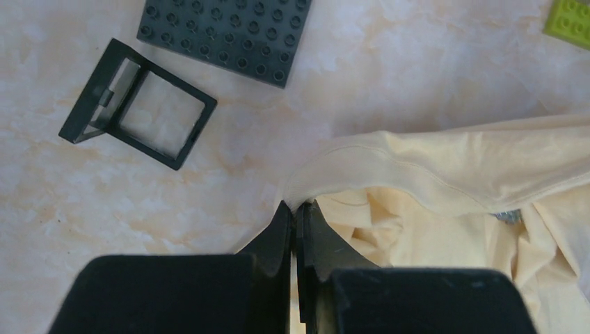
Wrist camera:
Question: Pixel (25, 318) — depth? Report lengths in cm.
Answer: 26.4 cm.

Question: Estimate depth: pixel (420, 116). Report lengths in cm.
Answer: 28.4 cm.

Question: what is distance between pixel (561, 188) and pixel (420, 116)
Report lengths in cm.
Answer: 12.6 cm.

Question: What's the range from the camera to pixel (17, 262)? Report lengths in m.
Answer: 0.259 m.

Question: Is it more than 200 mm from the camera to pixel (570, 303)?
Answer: Yes.

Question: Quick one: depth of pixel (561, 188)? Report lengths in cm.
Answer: 18.6 cm.

